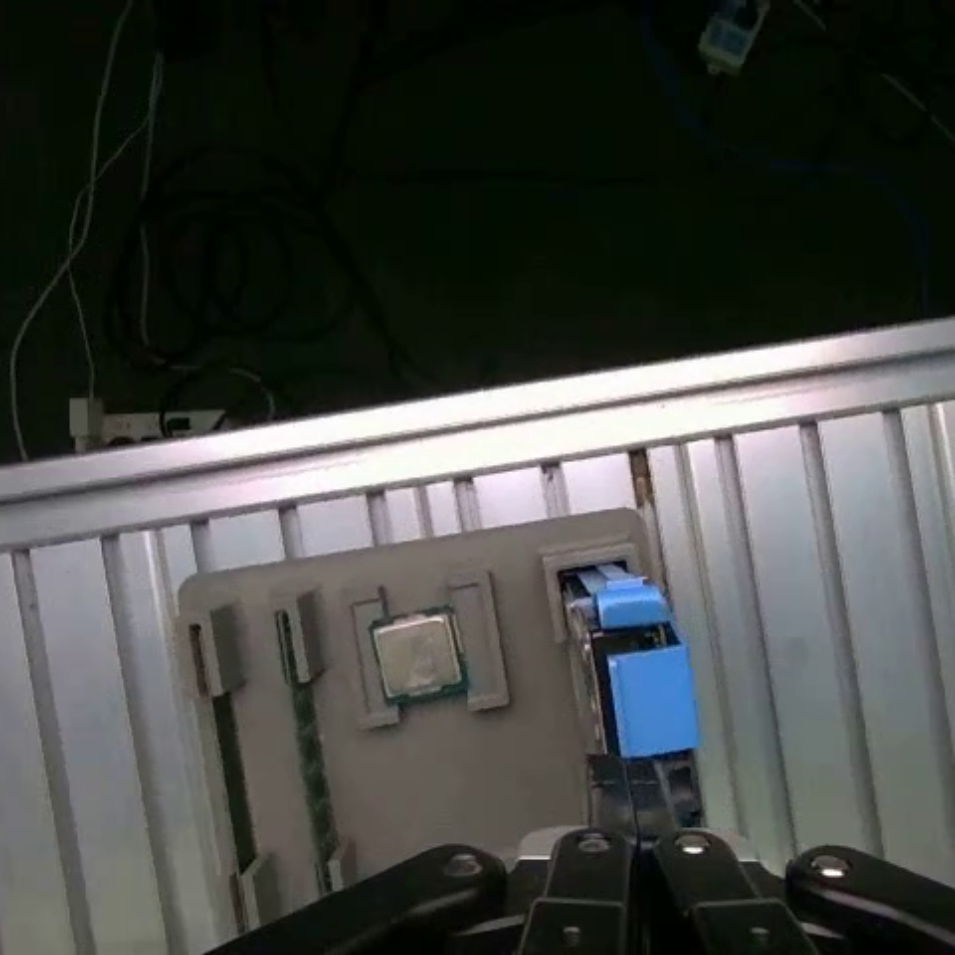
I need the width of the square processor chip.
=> Roughly 0.033 metres
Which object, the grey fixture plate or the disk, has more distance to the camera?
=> The grey fixture plate
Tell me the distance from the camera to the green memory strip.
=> Roughly 0.327 metres
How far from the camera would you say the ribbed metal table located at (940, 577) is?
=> Roughly 0.363 metres
